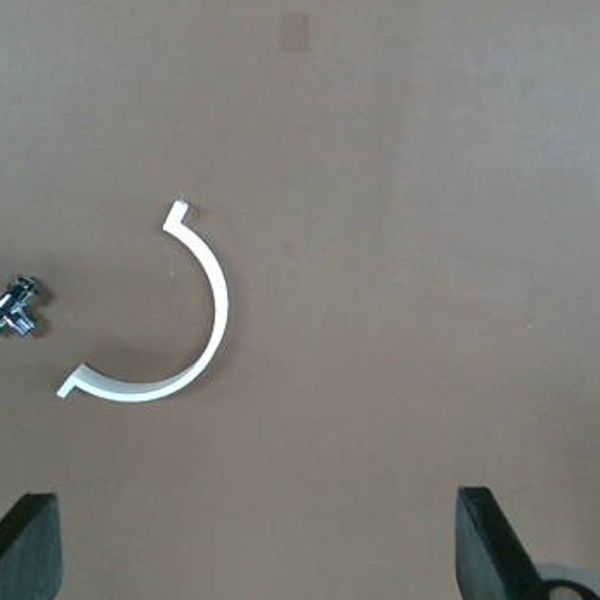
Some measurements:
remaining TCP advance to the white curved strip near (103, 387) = 15.9 inches
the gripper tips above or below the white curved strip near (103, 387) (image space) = below
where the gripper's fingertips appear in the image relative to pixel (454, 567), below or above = above
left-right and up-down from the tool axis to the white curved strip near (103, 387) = 6.4 inches to the left, 3.5 inches down
